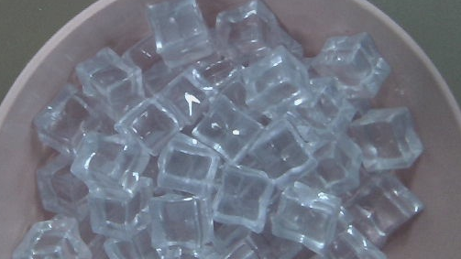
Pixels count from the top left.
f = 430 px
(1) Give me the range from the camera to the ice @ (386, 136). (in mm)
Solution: 197
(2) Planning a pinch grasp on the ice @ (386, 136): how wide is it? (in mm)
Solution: 25
